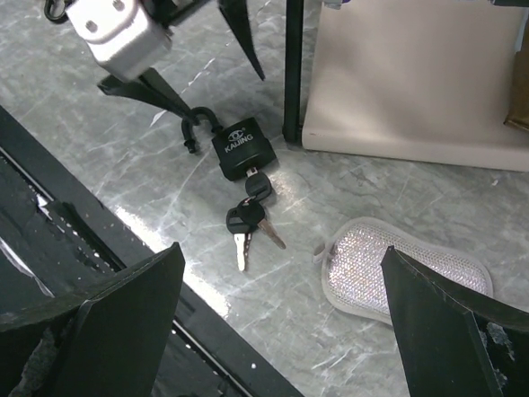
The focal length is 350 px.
- How far to go forward till I'm level with the rack leg at (293,73)?
A. 23.6cm
B. 48.0cm
- A.
- Say whether the arm needs to shift left or right to align with the spare keys at (244,230).
A. right
B. left
- B.
- Does the ray from the fingers go within 2cm of the rack leg at (293,73)?
A. No
B. Yes
- A.
